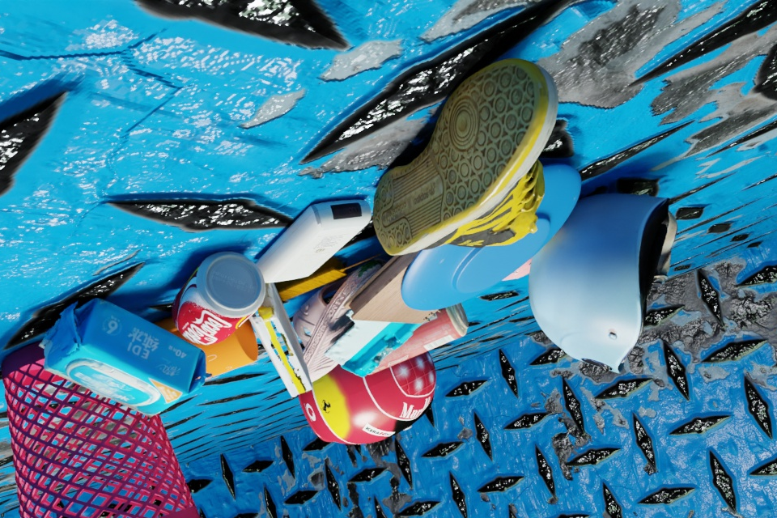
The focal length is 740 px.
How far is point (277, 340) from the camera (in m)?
0.797
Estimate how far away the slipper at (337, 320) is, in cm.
92.2
